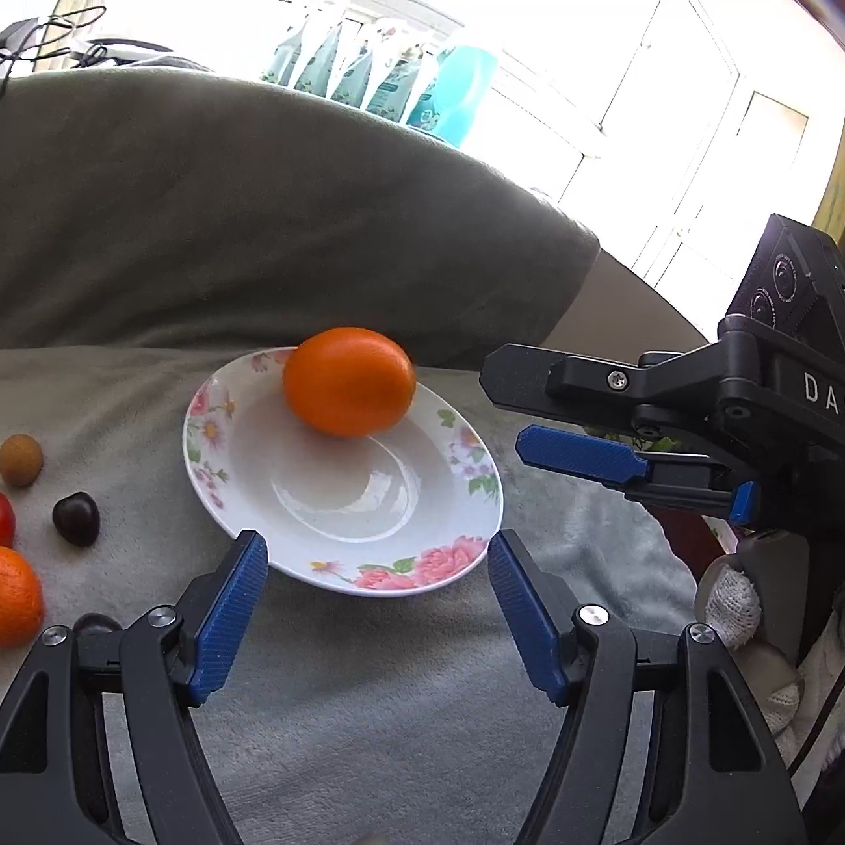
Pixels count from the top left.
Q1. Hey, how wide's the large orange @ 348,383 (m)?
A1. 0.075 m

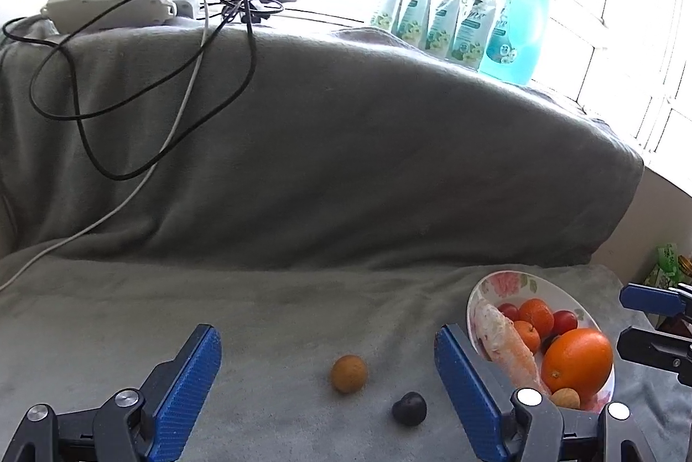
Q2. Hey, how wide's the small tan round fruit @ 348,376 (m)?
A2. 0.026 m

